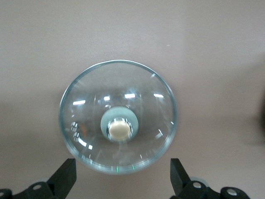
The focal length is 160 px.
Is pixel (x=158, y=190) at a shallower depth than pixel (x=127, y=34)?
no
Is pixel (x=243, y=133) at a shallower depth than pixel (x=242, y=26)?
no
Find the depth of the lid @ (x=83, y=91). Give it in millimetres. Use a full sentence.
Relative to the camera, the lid @ (x=83, y=91) sits at a depth of 321 mm.
Distance of pixel (x=128, y=75) from the lens? Give it in millimetres. Use a full sentence.
Pixel (x=128, y=75) is at a depth of 323 mm.
What's the distance to pixel (x=34, y=167) from the camera position? Give it in millimetres. Use a full sentence.
The z-distance from the camera to pixel (x=34, y=167) is 341 mm.
What's the z-distance of pixel (x=31, y=112) from the camera? Give it in millimetres. Use a full sentence.
The camera sees pixel (x=31, y=112) at a depth of 319 mm.
I'd like to know the distance between pixel (x=158, y=190) and the lid @ (x=83, y=91). Give it in millimetres. Use a full sentence.
The segment joining pixel (x=158, y=190) and the lid @ (x=83, y=91) has a length of 290 mm.
